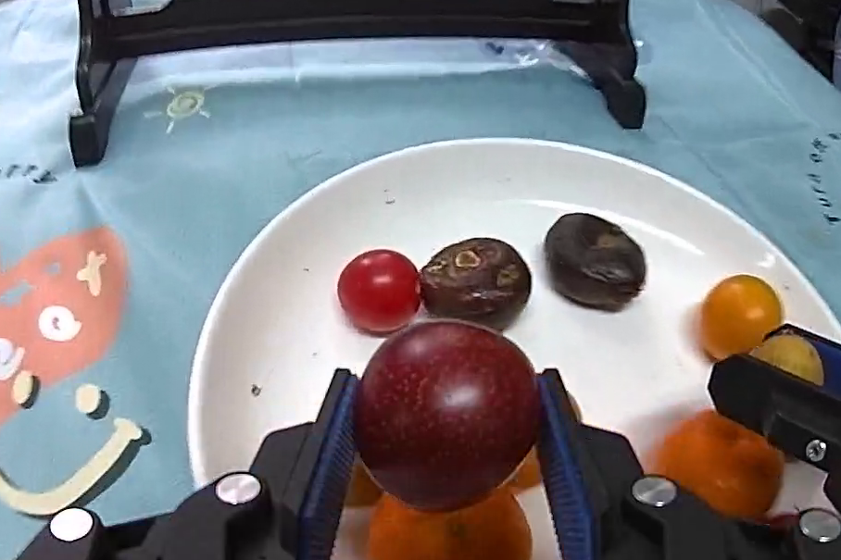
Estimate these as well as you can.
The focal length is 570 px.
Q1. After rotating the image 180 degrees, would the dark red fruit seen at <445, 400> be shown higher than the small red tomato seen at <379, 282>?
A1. yes

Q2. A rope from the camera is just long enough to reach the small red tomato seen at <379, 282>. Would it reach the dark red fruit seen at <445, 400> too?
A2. yes

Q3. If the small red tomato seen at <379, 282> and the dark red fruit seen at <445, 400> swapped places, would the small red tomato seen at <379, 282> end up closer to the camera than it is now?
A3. yes

